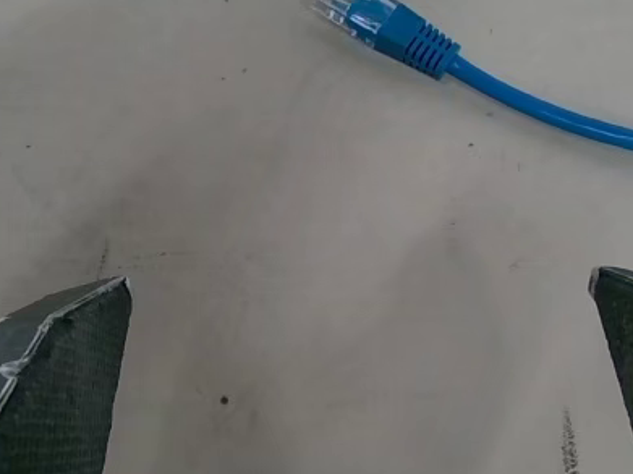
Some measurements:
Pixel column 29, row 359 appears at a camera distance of 2.7 inches.
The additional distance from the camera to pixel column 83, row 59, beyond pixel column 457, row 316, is 0.9 inches.
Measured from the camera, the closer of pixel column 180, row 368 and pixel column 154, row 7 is pixel column 180, row 368.
